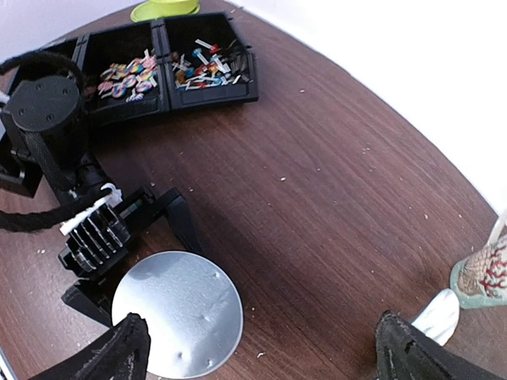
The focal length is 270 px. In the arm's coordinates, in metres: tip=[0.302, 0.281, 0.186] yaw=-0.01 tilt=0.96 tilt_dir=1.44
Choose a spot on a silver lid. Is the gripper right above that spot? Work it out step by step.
Silver lid: at (187, 300)
Where the gripper would land: (243, 332)
Error right in the picture ≈ -0.036 m
Error up in the picture ≈ 0.020 m
Picture right, in the arm's axes = (cos(yaw), sin(yaw)) = (cos(-0.01), sin(-0.01)) = (1.000, -0.010)
Picture up, in the arm's axes = (-sin(yaw), cos(yaw)) = (0.010, 1.000)
Move = error right × picture right + error up × picture up = -0.036 × (1.000, -0.010) + 0.020 × (0.010, 1.000) = (-0.036, 0.020) m
Goal = tip + move = (0.302, 0.281) + (-0.036, 0.020) = (0.266, 0.301) m
Distance to move = √((-0.036)² + 0.020²) = 0.041 m
Lined up (within 0.02 m)? 0.041 ≥ 0.02, so no
